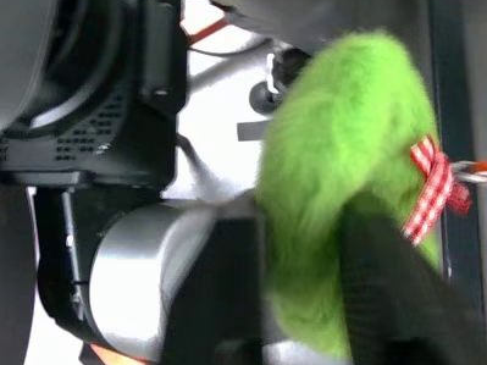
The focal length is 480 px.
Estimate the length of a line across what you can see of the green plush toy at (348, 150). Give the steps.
Actual size ≈ 6.4 cm
Edge pixels: (275, 312), (397, 42)
Size in the image = √((397 - 275)² + (312 - 42)²) = 296 px
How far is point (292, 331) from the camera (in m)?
0.099
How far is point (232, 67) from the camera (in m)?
0.812
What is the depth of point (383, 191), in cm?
9.7
